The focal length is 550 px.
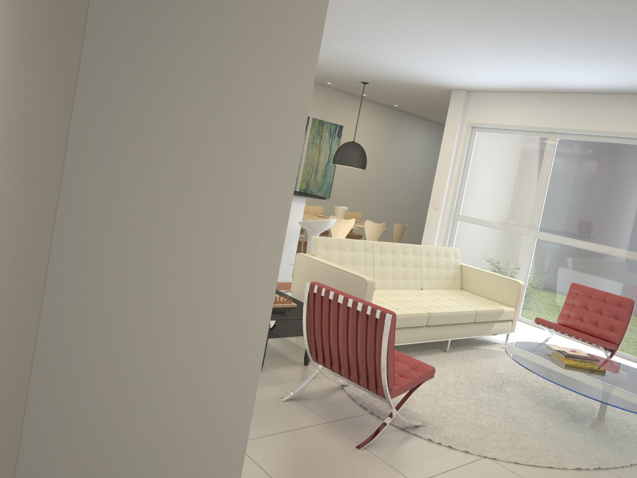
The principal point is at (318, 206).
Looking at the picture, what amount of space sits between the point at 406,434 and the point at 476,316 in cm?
239

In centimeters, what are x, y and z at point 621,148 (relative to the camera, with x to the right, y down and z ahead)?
(380, -73, 690)

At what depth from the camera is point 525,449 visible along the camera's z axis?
11.8 ft

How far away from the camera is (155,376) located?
1.82m

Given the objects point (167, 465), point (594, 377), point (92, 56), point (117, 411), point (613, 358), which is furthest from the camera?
point (613, 358)

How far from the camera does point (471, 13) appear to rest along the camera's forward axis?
500cm

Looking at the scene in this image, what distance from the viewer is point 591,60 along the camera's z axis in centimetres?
574

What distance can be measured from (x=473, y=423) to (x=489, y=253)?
462cm

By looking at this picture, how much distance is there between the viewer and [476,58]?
6538 mm

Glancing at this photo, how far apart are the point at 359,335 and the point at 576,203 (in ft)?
16.7

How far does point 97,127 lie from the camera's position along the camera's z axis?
1565 mm

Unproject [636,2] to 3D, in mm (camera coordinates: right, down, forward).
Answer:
(2364, -1512, 4091)

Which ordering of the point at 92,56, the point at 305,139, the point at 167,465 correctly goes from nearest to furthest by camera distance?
the point at 92,56, the point at 167,465, the point at 305,139

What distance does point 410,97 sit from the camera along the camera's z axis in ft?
33.6

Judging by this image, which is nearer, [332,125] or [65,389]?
[65,389]

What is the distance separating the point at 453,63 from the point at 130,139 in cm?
605

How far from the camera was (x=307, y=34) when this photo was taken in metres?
1.98

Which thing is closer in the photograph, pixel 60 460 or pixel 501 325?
pixel 60 460

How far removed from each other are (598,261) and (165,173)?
6.67 meters

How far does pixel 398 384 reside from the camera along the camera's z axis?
340cm

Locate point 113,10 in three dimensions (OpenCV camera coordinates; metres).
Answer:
(-0.57, -0.55, 1.54)

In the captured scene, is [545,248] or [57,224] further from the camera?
[545,248]

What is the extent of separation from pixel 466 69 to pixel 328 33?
190 cm
